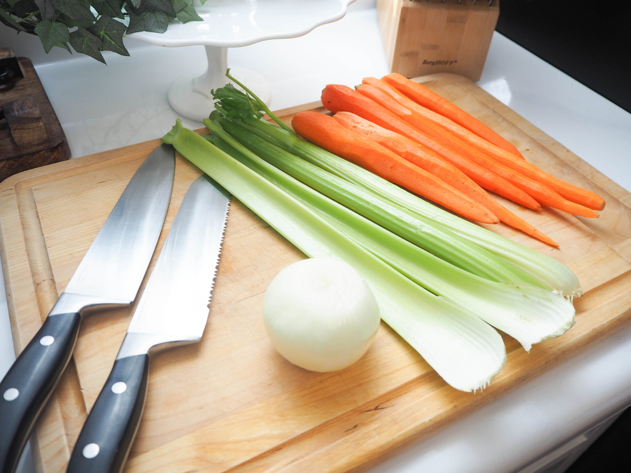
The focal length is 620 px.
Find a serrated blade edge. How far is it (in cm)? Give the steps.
Pixel: (186, 267)
Edge pixels: (161, 339), (214, 181)
Apparent size = sqrt((214 - 161)^2 + (339 - 181)^2) = 167 px
Real size ≈ 12.0 cm
Depth = focal length * real size / apparent size = 620 * 12.0 / 167 = 44.6 cm
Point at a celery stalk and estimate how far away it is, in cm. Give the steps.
Pixel: (423, 265)
Edge pixels: (213, 142), (561, 333)
Apparent size = sqrt((561 - 213)^2 + (333 - 142)^2) = 397 px
Real size ≈ 28.6 cm
Depth = focal length * real size / apparent size = 620 * 28.6 / 397 = 44.7 cm
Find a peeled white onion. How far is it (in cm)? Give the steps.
Pixel: (321, 314)
Edge pixels: (274, 278), (365, 351)
Apparent size = sqrt((365 - 274)^2 + (351 - 278)^2) = 117 px
Real size ≈ 7.2 cm
Depth = focal length * real size / apparent size = 620 * 7.2 / 117 = 38.2 cm
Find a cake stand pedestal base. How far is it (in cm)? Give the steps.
Pixel: (214, 77)
Edge pixels: (168, 100), (259, 74)
Apparent size = sqrt((259 - 168)^2 + (100 - 74)^2) = 95 px
Real size ≈ 9.5 cm
Depth = focal length * real size / apparent size = 620 * 9.5 / 95 = 62.0 cm
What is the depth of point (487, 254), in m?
0.461
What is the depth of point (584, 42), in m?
0.701
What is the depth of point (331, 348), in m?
0.382
